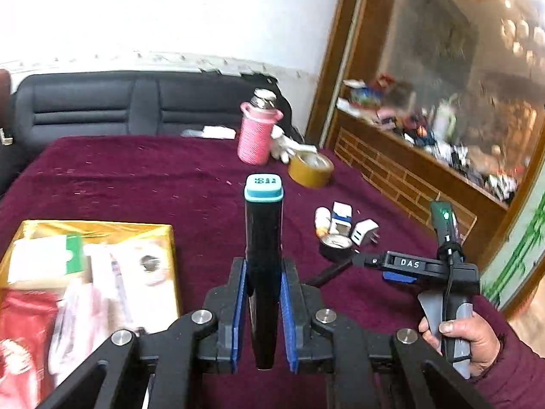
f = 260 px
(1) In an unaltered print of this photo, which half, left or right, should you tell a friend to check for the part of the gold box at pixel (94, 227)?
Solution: Left.
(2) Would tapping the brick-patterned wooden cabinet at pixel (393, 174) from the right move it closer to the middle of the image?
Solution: Yes.
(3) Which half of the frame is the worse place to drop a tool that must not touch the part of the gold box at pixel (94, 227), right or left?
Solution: Left.
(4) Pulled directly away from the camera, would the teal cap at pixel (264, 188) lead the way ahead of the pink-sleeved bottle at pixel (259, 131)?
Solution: No.
